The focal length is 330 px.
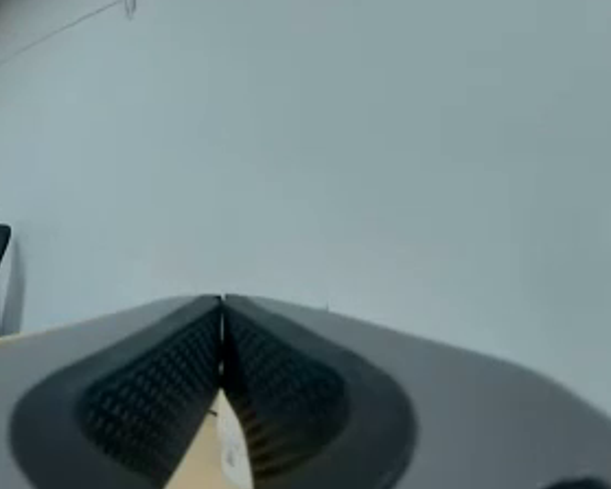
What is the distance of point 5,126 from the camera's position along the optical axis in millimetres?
1254

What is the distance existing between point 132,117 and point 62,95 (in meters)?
0.511

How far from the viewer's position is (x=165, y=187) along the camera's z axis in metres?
1.005

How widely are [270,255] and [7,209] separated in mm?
1418

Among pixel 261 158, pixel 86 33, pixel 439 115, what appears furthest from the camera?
pixel 86 33

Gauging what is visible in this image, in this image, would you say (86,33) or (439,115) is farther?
(86,33)

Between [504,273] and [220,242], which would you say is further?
[220,242]

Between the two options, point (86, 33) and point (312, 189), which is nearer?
point (312, 189)

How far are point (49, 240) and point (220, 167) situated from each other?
2.927 ft

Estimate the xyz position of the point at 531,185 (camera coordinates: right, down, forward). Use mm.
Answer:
(550, -109, 764)

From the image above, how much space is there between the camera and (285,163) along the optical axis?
90.4 cm

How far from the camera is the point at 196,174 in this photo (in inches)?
38.36

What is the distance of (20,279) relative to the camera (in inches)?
49.05

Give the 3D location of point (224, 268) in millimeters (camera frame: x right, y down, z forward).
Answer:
(-232, 76, 974)

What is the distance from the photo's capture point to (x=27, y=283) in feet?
4.043

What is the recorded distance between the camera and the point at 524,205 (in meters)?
0.773

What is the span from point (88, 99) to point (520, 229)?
1.542m

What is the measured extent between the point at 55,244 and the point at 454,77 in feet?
5.069

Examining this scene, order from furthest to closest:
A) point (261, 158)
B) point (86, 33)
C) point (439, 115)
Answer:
point (86, 33)
point (261, 158)
point (439, 115)

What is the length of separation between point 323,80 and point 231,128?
0.312m

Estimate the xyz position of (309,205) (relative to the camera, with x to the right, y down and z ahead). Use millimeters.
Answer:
(13, -103, 897)

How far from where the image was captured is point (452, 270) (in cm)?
82.7

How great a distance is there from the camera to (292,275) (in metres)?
0.925
